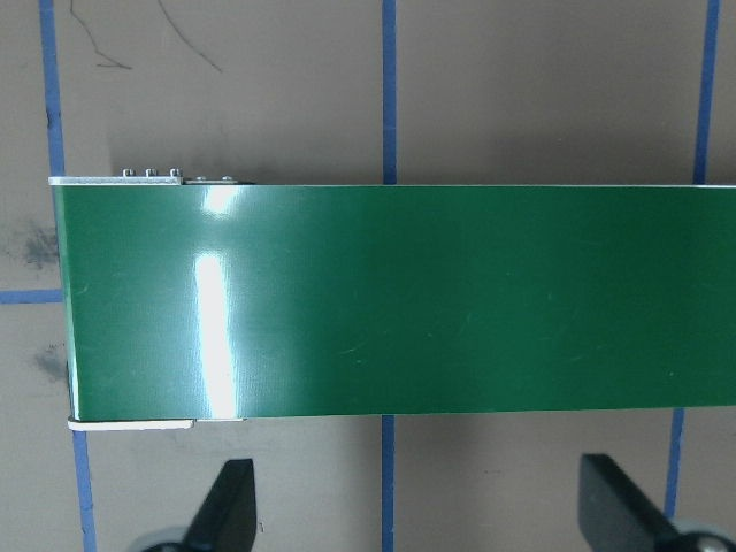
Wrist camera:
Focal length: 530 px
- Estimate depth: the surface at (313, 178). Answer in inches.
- Estimated at 15.7 in.
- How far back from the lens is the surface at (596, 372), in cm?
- It's about 35.9 cm away.
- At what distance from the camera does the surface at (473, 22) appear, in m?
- The surface at (473, 22) sits about 0.391 m away.
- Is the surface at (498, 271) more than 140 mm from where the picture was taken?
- yep
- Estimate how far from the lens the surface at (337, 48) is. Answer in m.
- Around 0.389 m.
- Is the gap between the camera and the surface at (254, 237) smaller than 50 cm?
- yep
